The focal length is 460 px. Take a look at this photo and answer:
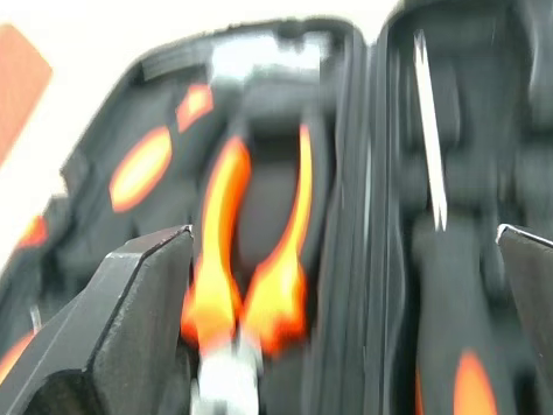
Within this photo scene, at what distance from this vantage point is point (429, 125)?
186 mm

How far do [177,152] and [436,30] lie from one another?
0.140 metres

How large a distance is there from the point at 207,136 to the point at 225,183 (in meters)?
0.035

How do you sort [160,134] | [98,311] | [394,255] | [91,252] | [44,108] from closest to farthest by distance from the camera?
1. [98,311]
2. [394,255]
3. [91,252]
4. [160,134]
5. [44,108]

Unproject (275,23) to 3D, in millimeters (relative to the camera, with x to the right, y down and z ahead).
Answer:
(0, -101, 257)

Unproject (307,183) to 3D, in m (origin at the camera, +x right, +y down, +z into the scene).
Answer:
(0.012, -0.009, 0.175)

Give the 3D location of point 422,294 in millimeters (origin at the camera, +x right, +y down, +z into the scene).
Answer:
(44, 26, 136)

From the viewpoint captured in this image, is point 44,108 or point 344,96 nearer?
point 344,96

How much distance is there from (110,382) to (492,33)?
8.78 inches

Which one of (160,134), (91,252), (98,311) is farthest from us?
(160,134)

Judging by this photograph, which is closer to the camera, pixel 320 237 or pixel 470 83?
pixel 320 237

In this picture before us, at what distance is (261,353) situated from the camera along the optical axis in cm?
14.2

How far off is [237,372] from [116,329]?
3.24 inches

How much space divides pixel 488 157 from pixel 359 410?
102 millimetres

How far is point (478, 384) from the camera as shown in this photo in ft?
0.378

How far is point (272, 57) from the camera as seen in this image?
0.247m

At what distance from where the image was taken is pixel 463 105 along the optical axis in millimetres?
187

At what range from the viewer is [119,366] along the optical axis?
0.214 feet

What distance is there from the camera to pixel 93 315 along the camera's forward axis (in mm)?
66

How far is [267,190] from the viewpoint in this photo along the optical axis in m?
0.191

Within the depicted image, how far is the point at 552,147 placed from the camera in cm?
16.3

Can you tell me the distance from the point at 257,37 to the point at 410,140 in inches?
4.65
